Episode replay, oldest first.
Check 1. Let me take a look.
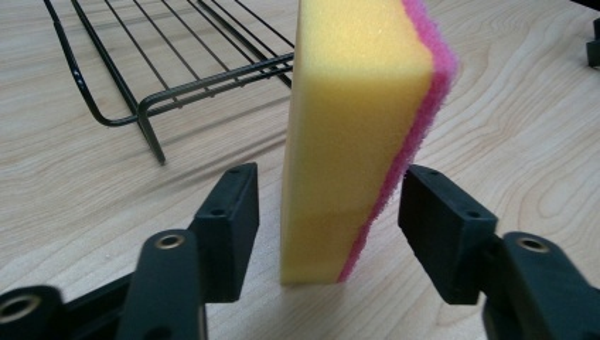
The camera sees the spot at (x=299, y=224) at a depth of 4 inches.
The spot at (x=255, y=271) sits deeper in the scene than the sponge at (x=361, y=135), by 3 inches.
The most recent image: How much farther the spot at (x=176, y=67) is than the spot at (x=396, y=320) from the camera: 4 inches.
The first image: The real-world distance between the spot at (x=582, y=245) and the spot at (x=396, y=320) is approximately 5 inches.
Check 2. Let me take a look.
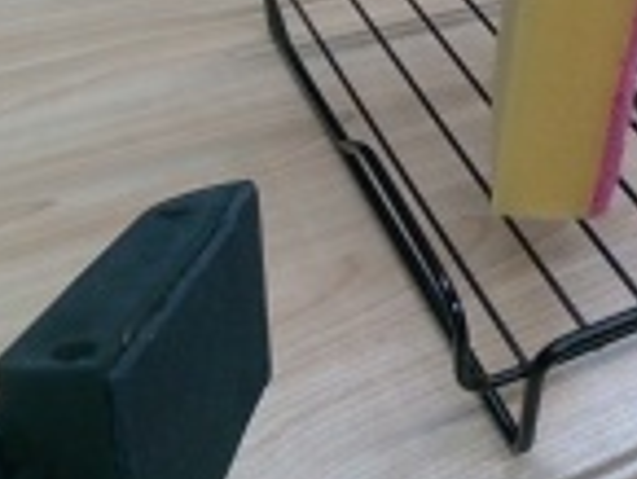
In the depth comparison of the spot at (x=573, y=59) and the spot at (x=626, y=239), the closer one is the spot at (x=573, y=59).
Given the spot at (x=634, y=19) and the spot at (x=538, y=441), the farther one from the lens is the spot at (x=538, y=441).
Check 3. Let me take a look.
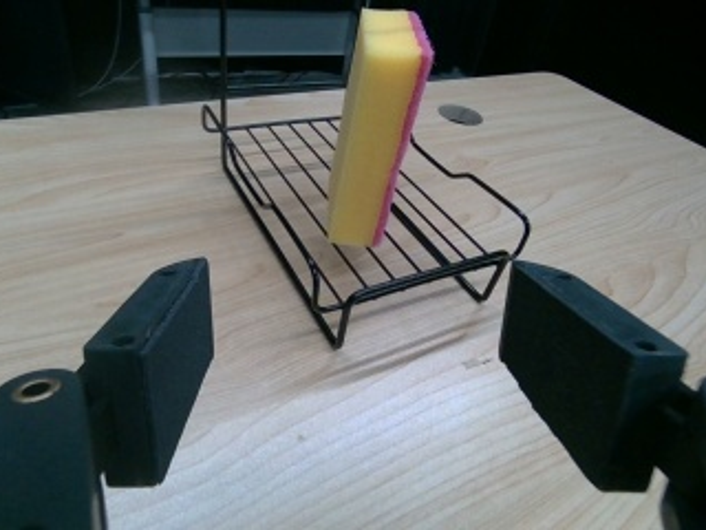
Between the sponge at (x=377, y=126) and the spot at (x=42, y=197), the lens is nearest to the sponge at (x=377, y=126).
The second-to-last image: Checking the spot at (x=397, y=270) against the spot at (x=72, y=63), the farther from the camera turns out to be the spot at (x=72, y=63).
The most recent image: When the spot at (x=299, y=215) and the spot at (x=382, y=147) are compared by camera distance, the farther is the spot at (x=299, y=215).
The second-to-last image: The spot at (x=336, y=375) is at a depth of 10 inches.
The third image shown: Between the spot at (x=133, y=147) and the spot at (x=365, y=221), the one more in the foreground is the spot at (x=365, y=221).
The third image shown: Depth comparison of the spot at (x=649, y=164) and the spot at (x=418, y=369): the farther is the spot at (x=649, y=164).
